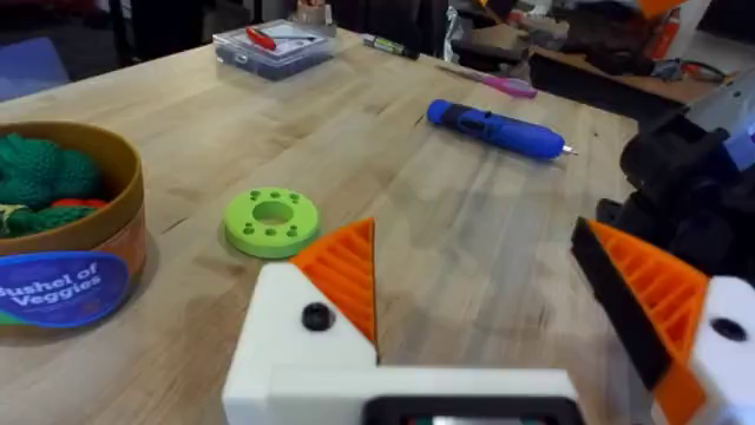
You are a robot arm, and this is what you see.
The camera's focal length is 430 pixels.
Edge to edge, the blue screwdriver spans 0.044 meters.
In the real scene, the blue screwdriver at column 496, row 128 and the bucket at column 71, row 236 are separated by 0.537 meters, point to point.
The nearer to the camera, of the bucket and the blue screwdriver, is the bucket.
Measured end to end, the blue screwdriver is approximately 0.210 meters.
